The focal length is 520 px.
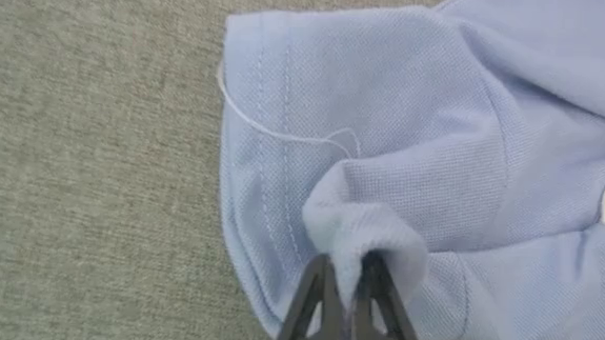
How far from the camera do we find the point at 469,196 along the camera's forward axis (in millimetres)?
167

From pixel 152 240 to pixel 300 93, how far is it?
0.193 ft

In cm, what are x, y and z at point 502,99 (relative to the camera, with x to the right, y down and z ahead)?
(7.2, -2.6, 18.2)

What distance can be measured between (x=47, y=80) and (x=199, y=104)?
40 mm

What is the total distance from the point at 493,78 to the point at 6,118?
15.3 centimetres

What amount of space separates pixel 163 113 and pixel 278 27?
0.042 m

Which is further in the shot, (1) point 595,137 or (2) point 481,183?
(1) point 595,137

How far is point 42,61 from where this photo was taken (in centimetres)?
14.9

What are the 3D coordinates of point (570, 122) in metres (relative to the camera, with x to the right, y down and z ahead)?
(0.106, -0.019, 0.196)

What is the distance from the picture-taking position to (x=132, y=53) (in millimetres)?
157

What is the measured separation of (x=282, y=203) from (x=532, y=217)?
0.094 m

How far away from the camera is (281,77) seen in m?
0.155

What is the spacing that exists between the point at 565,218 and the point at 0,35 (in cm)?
19.0

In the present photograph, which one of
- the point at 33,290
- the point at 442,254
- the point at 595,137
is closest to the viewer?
the point at 33,290

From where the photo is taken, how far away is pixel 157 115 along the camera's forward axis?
0.507ft

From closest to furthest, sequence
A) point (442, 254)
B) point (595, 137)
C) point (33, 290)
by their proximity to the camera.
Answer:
point (33, 290)
point (442, 254)
point (595, 137)

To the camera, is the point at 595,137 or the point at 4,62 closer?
the point at 4,62

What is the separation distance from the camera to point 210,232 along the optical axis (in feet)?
0.498

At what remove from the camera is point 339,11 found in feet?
0.549

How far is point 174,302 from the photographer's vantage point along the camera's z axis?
14.6 cm

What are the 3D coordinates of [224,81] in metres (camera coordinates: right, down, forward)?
(-0.022, -0.026, 0.157)

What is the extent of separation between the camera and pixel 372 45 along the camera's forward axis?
0.542 ft
